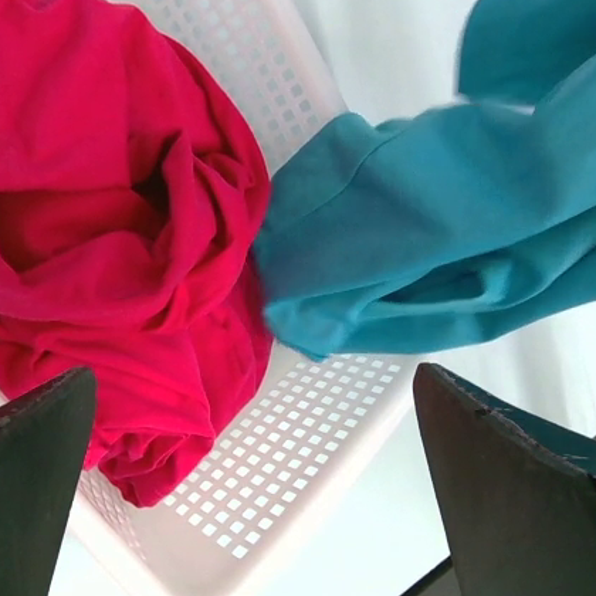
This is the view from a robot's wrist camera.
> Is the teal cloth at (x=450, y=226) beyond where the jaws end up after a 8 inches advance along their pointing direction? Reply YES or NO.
NO
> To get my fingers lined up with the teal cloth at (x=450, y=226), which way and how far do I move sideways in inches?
3.8 right
